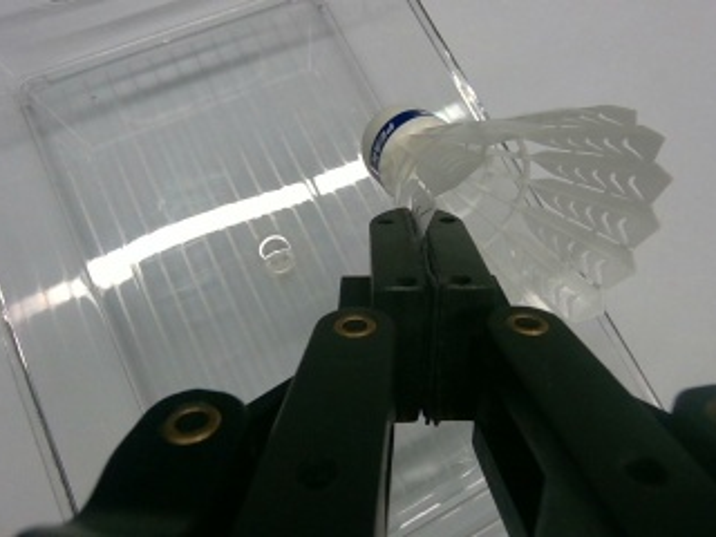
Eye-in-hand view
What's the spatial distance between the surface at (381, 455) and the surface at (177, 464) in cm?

The surface at (177, 464) lies at a distance from the surface at (381, 455) of about 2.3 centimetres.

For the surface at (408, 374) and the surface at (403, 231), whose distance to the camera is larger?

When the surface at (408, 374) and the surface at (403, 231) are compared by camera distance, the farther is the surface at (403, 231).

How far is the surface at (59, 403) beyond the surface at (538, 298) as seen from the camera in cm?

How much farther the surface at (59, 403) is than the surface at (538, 298) from the camera: 4.7 centimetres.

